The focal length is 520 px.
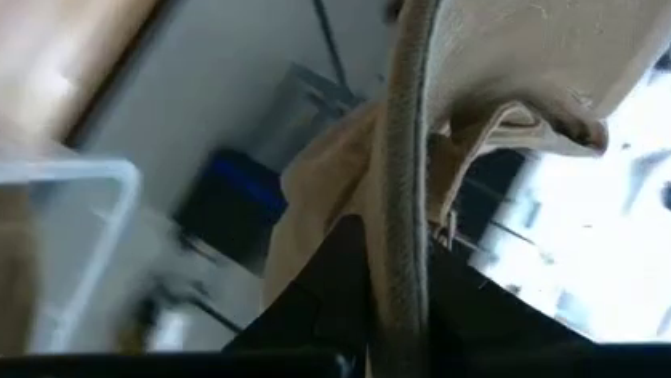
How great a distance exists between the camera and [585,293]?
12.796 ft

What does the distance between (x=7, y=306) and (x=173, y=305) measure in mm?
3246

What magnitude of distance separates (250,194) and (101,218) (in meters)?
2.564

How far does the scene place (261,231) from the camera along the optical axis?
2886 mm

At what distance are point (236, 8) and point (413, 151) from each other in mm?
2476

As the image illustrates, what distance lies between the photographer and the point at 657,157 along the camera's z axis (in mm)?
3791

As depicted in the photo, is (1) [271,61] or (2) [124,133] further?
(1) [271,61]

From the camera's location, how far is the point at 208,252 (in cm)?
343.1

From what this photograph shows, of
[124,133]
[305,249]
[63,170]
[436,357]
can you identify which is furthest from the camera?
[124,133]

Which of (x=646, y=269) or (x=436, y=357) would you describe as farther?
(x=646, y=269)

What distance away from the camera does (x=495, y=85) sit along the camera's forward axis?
0.149m

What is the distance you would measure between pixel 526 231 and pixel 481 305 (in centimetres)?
433.9

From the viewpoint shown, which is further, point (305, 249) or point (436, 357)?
point (305, 249)

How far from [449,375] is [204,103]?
2623 mm

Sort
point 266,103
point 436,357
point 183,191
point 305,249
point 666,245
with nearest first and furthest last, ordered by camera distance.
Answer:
point 436,357 < point 305,249 < point 183,191 < point 266,103 < point 666,245

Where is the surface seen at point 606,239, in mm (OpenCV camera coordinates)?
(2019, 372, 3907)

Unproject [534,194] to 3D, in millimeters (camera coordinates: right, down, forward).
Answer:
(1575, 39, 4144)

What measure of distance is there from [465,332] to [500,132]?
0.337 feet

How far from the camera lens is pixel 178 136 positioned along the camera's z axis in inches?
98.96

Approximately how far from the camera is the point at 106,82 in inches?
19.90

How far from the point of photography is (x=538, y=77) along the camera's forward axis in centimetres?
15.6

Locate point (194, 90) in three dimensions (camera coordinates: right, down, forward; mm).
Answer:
(-663, -465, 2420)

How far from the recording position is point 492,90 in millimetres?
150
